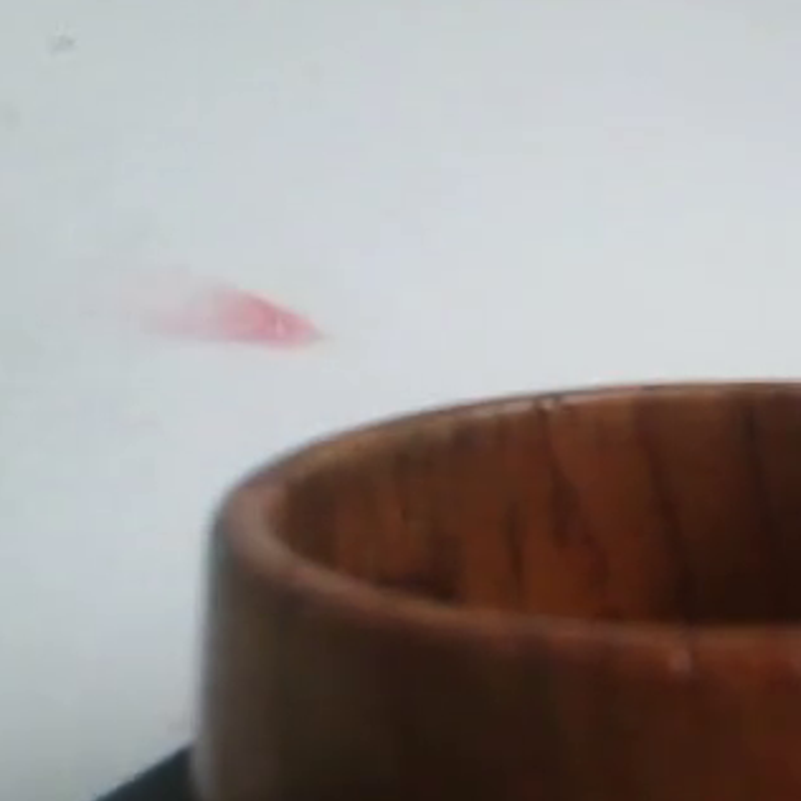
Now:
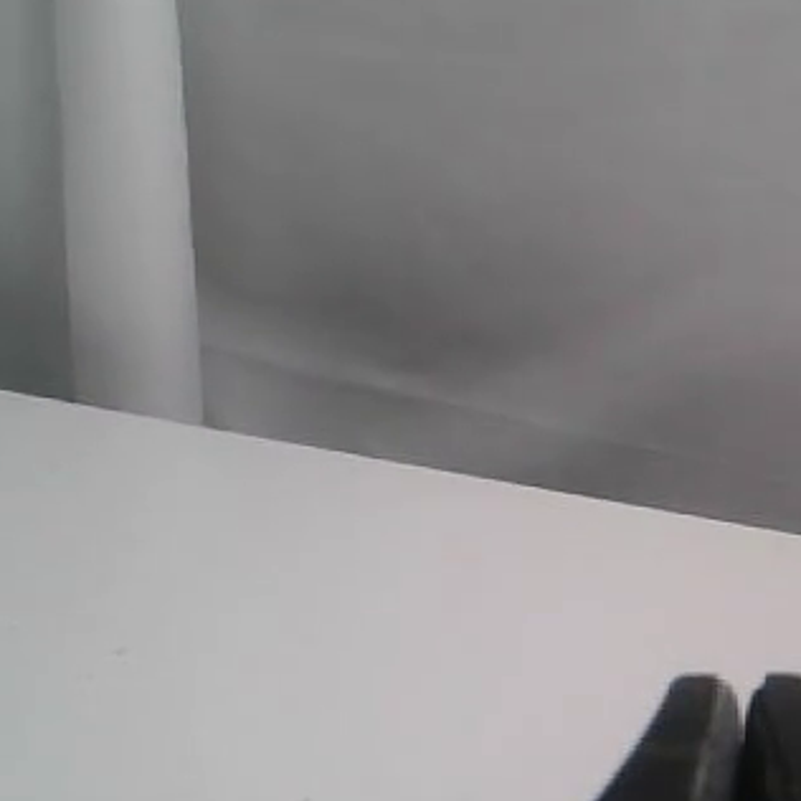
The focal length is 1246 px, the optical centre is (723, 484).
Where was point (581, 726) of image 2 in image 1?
[516, 24]
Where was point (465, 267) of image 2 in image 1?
out of view
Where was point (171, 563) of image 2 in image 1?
out of view
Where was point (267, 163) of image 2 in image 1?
out of view
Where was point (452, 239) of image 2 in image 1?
out of view
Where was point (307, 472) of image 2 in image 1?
out of view
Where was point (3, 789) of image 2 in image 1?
out of view
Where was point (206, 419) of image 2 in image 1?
out of view
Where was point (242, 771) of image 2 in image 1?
out of view
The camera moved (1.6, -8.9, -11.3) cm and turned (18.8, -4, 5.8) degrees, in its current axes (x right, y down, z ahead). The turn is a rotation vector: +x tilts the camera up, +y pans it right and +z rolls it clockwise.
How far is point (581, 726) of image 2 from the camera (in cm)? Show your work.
In image 1: (516, 24)
Lens distortion: small
Corrected for the turn = (516, 24) rotated by (-18.8, 4, -5.8) degrees = (592, 471)
Parallax in y = 471 - 726 = -255 px
Pixels from centre = 471 - 484 = -13 px
Depth = (focal length * move down - pixels from centre * move ahead) / parallax = (1246 * (-8.9) - (-13) * (-11.3)) / (-255) = (-11089.4 - 146.9) / (-255) = -11236.3 / (-255) = 44.1 cm
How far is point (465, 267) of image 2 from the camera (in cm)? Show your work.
In image 1: out of view, so can't triangulate
Depth ≈ 70.7 cm
